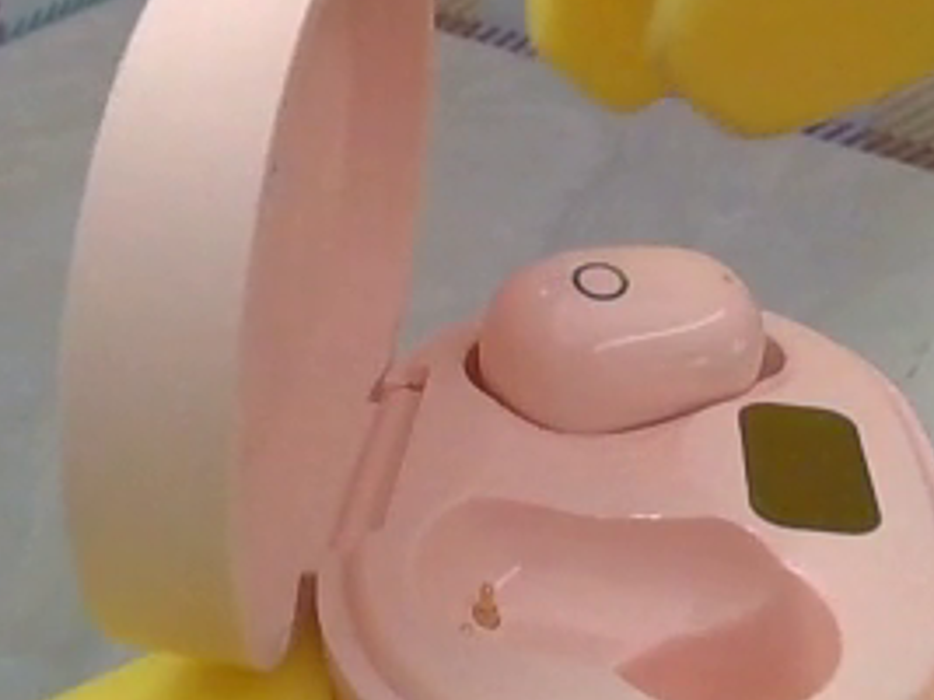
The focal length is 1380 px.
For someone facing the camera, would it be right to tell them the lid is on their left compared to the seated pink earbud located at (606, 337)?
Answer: no
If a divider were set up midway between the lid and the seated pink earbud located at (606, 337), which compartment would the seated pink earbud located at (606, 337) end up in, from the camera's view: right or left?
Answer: right
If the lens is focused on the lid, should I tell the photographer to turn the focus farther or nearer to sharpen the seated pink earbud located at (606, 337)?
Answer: farther
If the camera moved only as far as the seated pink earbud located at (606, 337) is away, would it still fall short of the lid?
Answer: no
